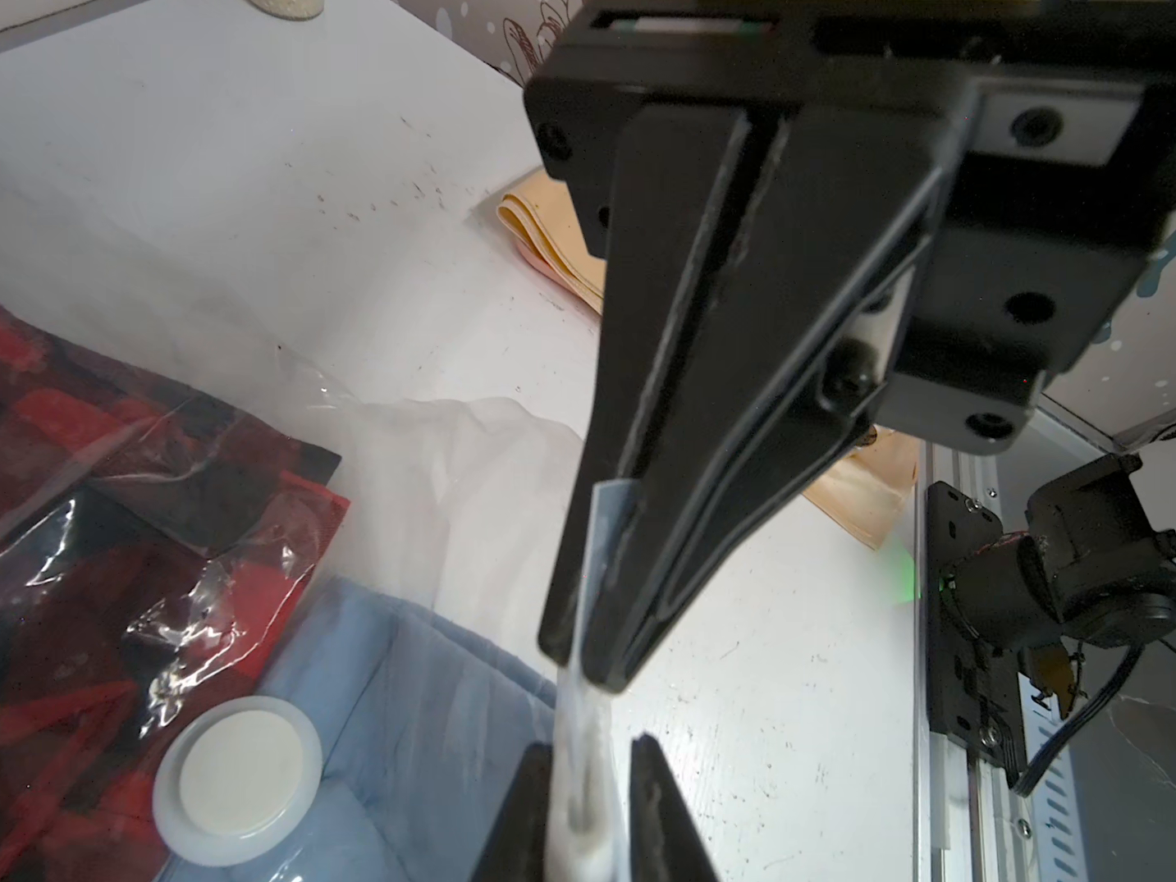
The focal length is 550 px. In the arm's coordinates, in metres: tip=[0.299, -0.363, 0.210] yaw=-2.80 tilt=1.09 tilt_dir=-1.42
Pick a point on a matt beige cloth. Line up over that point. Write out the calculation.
Matt beige cloth: pixel (541, 223)
Going straight down, the gripper lands at: (441, 809)
Offset right in the image ~ 0.018 m
Offset up in the image ~ 0.349 m
Image right, in the arm's axes = (cos(yaw), sin(yaw)) = (cos(-2.80), sin(-2.80)) = (-0.942, -0.335)
Image up, in the arm's axes = (-sin(yaw), cos(yaw)) = (0.335, -0.942)
Move = offset right * image right + offset up * image up = 0.018 * (-0.942, -0.335) + 0.349 * (0.335, -0.942) = (0.100, -0.335) m
New position = tip + move = (0.299, -0.363) + (0.100, -0.335) = (0.399, -0.698) m
Length of the move = sqrt(0.100**2 + (-0.335)**2) = 0.350 m
Lined up before the move (within 0.02 m)? 0.350 >= 0.02, so no
